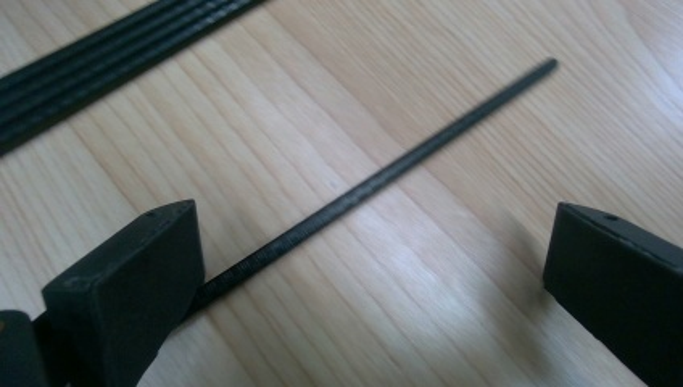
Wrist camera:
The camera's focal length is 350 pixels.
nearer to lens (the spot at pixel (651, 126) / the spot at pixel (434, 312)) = The spot at pixel (434, 312)
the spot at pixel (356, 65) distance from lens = 0.118 metres
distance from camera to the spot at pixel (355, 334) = 0.090 metres
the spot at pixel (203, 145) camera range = 0.107 metres
